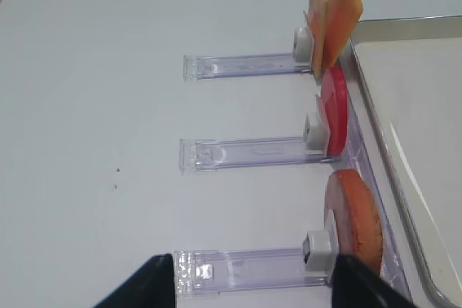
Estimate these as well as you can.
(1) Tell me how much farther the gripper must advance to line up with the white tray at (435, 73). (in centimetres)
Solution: 37.8 cm.
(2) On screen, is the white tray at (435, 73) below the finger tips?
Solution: No.
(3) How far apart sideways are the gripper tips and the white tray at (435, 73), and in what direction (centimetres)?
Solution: Probably 21.9 cm to the right.
